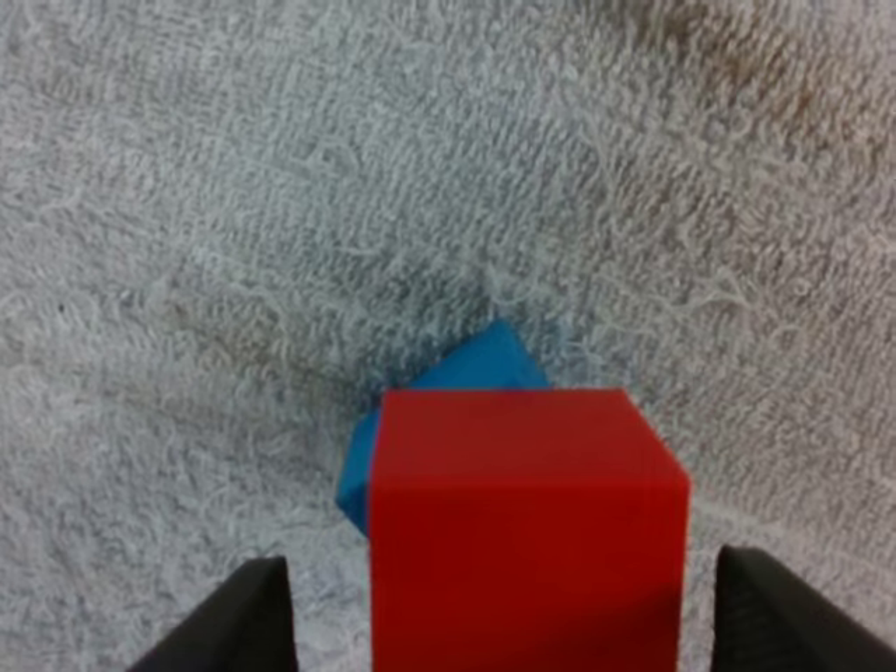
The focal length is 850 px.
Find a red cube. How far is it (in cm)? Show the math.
Pixel: (529, 510)
Edges: (370, 531), (685, 531)
Size in the image = 685 - 370 = 315 px
Physical size ~ 3.9 cm
Distance from the camera = focal length * physical size / size in the image = 850 * 3.9 / 315 = 10.5 cm
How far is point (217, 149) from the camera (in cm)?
16.2
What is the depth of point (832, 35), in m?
0.16
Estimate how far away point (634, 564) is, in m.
0.11
